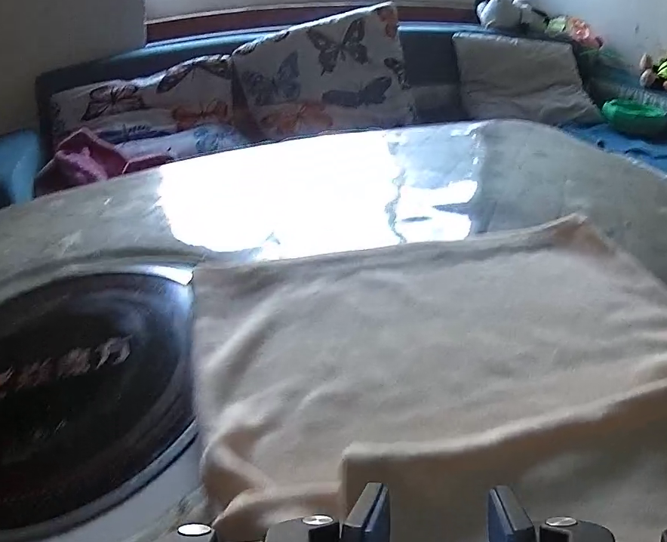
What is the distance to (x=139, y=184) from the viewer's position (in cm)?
55.0

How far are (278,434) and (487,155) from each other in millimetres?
451

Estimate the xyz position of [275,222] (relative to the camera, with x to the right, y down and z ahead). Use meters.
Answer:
(-0.046, -0.039, 0.441)

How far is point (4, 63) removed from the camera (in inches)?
61.01

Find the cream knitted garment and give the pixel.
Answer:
(451, 360)

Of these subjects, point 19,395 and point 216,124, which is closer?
point 19,395

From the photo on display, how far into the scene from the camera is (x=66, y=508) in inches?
8.07

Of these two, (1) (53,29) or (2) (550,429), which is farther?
(1) (53,29)

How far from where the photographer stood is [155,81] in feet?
5.38

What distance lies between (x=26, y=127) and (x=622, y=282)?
6.168 ft

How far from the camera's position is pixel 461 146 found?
0.62 meters

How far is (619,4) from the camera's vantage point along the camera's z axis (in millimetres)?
2205

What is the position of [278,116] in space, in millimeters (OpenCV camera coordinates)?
(-190, -507, 1802)

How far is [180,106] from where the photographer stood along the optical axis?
5.501 feet

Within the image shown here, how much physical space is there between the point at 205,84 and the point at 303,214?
143.0 cm

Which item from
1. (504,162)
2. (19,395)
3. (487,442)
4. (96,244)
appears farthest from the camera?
(504,162)

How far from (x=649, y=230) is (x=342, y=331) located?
0.30 m

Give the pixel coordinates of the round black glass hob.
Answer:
(36,390)

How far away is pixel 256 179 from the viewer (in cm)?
53.6
